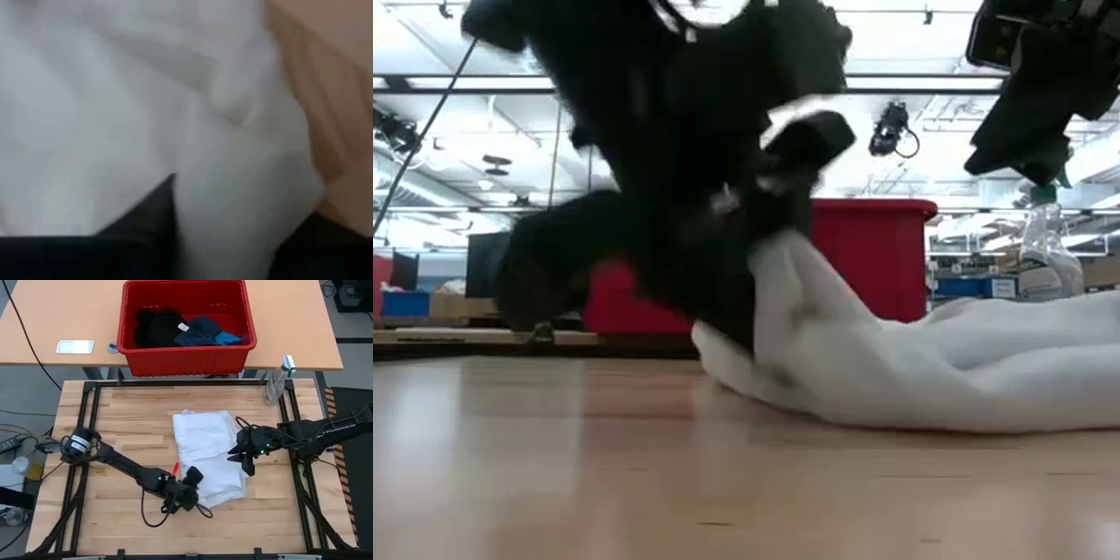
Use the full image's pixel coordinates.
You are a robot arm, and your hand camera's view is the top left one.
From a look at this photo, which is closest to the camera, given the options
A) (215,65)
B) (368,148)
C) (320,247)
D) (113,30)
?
(320,247)

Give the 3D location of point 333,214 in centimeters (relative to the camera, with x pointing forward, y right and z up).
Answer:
(10.1, 6.1, -3.1)

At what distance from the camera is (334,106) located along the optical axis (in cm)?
10.3

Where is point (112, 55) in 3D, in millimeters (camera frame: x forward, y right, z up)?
(171, -50, 57)

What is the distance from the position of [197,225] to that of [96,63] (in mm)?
143

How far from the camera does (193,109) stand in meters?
0.138

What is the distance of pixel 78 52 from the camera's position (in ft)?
0.615

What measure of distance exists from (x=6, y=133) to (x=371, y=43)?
269 mm

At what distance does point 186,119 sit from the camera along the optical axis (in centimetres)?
14.0

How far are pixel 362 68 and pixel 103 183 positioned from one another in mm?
156

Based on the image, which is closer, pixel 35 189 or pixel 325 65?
pixel 325 65

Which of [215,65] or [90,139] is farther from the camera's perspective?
[90,139]

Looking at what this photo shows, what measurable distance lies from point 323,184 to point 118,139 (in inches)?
4.74

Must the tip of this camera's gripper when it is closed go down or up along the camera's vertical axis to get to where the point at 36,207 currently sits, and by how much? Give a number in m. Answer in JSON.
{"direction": "down", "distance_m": 0.033}

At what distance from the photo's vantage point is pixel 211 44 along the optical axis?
0.138 m

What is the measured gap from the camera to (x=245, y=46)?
0.414ft

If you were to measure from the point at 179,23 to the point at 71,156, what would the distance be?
0.395 feet

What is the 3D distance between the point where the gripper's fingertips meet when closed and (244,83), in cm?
5.2

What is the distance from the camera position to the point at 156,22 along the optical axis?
15.8 centimetres

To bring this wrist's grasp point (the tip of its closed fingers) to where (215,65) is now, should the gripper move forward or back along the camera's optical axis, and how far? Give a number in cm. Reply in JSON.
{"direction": "forward", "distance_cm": 2.6}

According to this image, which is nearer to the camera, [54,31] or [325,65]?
[325,65]

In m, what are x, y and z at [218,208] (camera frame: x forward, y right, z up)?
(0.078, 0.010, -0.021)

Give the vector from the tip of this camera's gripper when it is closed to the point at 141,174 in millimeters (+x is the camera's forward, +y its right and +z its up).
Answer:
(45, -41, -1)

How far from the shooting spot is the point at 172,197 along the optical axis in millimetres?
81

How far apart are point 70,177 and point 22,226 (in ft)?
0.231

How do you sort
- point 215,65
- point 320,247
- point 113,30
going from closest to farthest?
point 320,247, point 215,65, point 113,30

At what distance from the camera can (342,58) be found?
102 millimetres
